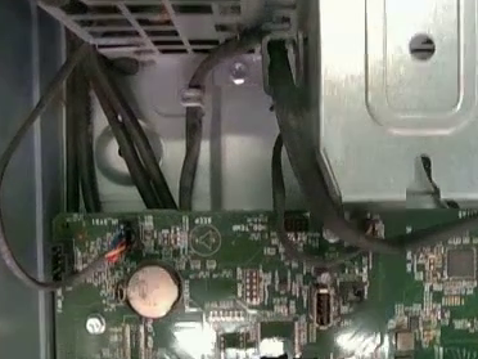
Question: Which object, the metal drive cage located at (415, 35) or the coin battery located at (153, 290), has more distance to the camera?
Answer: The coin battery.

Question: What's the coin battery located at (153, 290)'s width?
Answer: Approx. 0.8 in.

